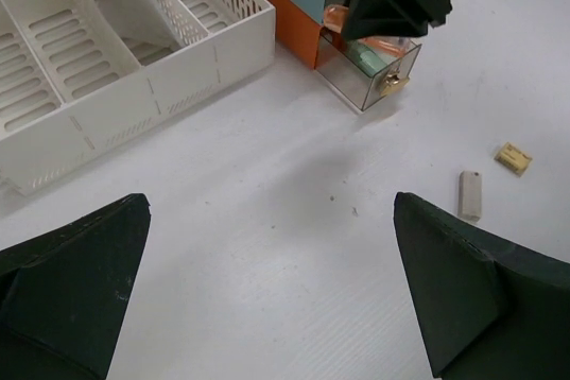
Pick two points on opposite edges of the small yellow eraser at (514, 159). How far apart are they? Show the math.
Physical size ≈ 3.3 cm
Opposite edges: (501, 150), (527, 168)
Apparent size = √((527 - 501)² + (168 - 150)²) = 32 px
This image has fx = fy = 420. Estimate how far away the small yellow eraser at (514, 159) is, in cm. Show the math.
Depth = focal length × physical size / apparent size = 420 × 3.3 / 32 = 43.3 cm
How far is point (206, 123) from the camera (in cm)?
48.2
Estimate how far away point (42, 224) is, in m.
0.41
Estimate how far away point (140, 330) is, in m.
0.37
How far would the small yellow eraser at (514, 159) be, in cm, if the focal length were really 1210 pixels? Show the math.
Depth = focal length × physical size / apparent size = 1210 × 3.3 / 32 = 124.8 cm
